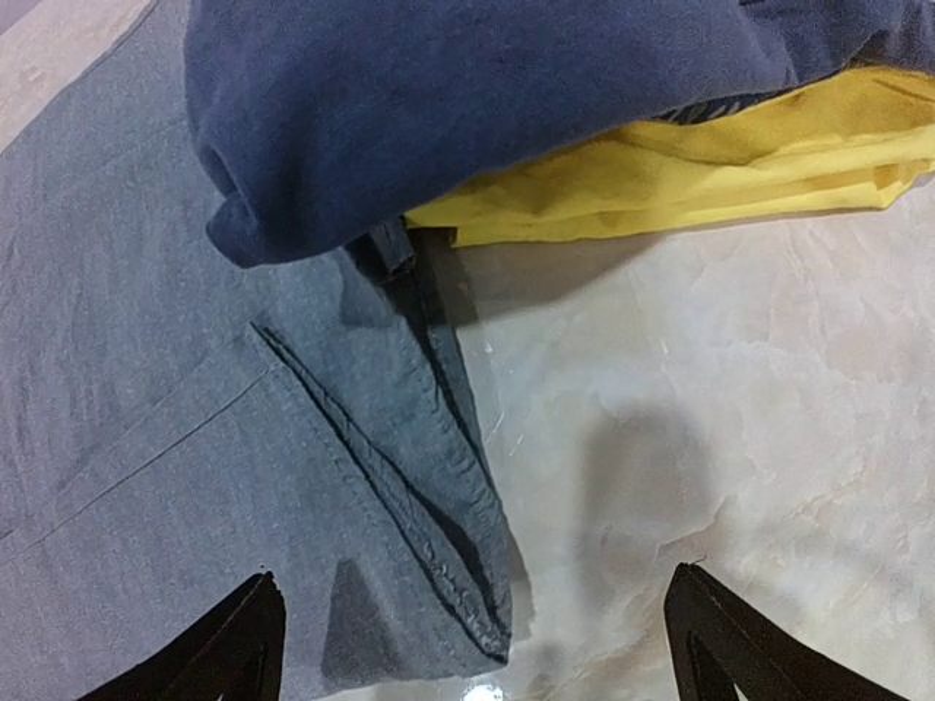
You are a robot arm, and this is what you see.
### How far forward until the jaws are level with the grey trousers @ x=215, y=424? Answer in centimetres.
Around 6.3 centimeters to go.

### How deep is the yellow cloth @ x=845, y=142 relative to the fingertips, in the gripper's pointing direction? Answer in centimetres.
About 8.3 centimeters along the axis.

### vertical offset, wrist-cam image, gripper line to the yellow cloth @ x=845, y=142
Answer in centimetres.
Nudge it 9.8 centimeters up.

### Horizontal and vertical move so the jaws point at the grey trousers @ x=215, y=424? Answer in centimetres.
Correction is 8.5 centimeters left and 0.2 centimeters up.

### How far must I translate sideways so my jaws align with the yellow cloth @ x=845, y=142? Answer in centimetres.
Approximately 12.9 centimeters right.

